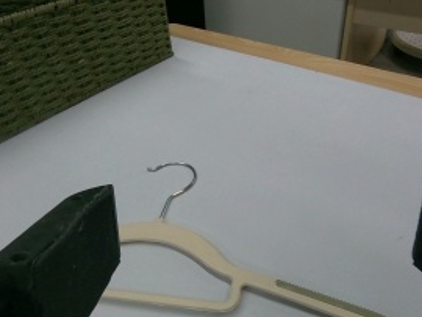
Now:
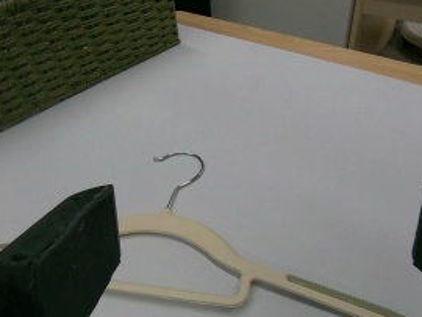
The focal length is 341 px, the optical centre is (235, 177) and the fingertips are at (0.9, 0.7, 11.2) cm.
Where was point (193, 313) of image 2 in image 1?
out of view
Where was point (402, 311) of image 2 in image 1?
[387, 313]
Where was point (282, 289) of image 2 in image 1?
[271, 294]
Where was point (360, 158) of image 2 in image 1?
[351, 166]
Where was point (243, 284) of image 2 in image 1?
[233, 290]
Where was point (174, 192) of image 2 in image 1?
[168, 201]
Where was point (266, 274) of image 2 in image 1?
[256, 279]
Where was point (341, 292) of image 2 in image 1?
[328, 296]
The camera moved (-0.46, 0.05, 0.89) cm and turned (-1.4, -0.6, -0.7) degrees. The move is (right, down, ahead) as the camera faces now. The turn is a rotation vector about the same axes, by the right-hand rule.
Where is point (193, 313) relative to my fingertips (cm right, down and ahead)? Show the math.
Match in image 1: out of view, so can't triangulate
Depth ≈ 21.8 cm
Right of the camera = (x - centre x) · depth / focal length = (193 - 235) · 21.8 / 341 = -2.7 cm
Down from the camera = (y - centre y) · depth / focal length = (313 - 177) · 21.8 / 341 = 8.7 cm
From the fingertips = (right, down, depth) - fingertips = (-2.7, 8.7, 21.8) - (0.9, 0.7, 11.2) = (-3.6, 8.0, 10.6) cm
If I closed now, would that point be between the fingertips? no
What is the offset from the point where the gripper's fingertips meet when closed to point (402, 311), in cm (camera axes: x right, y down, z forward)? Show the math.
Match in image 1: (387, 313)
Lens distortion: small
With the camera's turn undone = (387, 313) rotated by (1.4, 0.6, 0.7) degrees = (388, 306)
Parallax in x = 388 - 402 = -14 px
Pixels from centre = 388 - 235 = 153 px
Depth = (focal length · move right - pixels from centre · move ahead) / parallax = (341 · (-0.46) - 153 · 0.89) / (-14) = (-156.86 - 136.17) / (-14) = -293.03 / (-14) = 20.9 cm
Right of the camera = (x - centre x) · depth / focal length = (402 - 235) · 20.9 / 341 = 10.2 cm
Down from the camera = (y - centre y) · depth / focal length = (311 - 177) · 20.9 / 341 = 8.2 cm
From the fingertips = (right, down, depth) - fingertips = (10.2, 8.2, 20.9) - (0.9, 0.7, 11.2) = (9.3, 7.5, 9.7) cm
If I closed now, would that point be between the fingertips? no
